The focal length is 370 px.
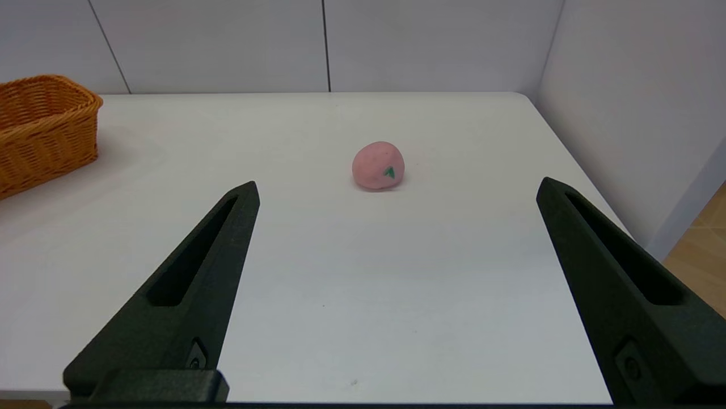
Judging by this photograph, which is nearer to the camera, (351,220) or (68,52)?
(351,220)

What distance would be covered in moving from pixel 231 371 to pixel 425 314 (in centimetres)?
15.2

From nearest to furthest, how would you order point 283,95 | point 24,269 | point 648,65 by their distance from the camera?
point 24,269, point 648,65, point 283,95

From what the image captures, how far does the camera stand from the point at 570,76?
21.38 inches

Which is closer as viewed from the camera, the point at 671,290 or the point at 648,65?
the point at 671,290

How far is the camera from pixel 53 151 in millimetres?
448

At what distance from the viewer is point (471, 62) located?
0.623 m

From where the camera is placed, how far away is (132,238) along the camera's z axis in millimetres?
374

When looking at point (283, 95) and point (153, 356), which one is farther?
point (283, 95)

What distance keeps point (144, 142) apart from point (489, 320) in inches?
20.65

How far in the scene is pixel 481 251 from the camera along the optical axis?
13.70 inches

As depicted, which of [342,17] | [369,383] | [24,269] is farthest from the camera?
[342,17]

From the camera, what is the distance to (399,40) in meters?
0.603

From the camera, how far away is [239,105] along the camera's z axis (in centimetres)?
63.4

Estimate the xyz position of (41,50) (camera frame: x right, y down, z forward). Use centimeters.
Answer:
(-57.0, -27.6, 64.4)

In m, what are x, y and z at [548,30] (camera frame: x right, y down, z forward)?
(0.297, -0.284, 0.586)

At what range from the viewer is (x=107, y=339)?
2.73 inches

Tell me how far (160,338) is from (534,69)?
0.700 m

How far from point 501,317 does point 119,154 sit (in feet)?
1.741

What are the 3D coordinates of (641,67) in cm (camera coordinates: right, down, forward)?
(30.2, -15.1, 39.4)

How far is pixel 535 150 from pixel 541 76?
0.221m

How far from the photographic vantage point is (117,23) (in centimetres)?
60.6

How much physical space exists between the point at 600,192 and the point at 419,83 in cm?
34.2
